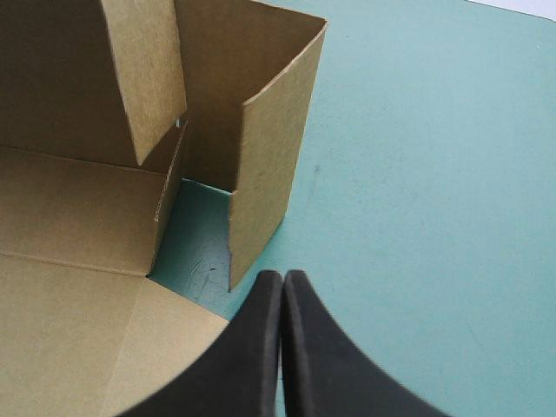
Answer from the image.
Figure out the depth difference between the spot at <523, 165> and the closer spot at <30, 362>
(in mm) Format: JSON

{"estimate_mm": 152}

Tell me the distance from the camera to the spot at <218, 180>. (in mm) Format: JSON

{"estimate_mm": 388}

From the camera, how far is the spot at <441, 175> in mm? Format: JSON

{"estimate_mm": 436}

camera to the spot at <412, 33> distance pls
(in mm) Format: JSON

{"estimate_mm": 556}

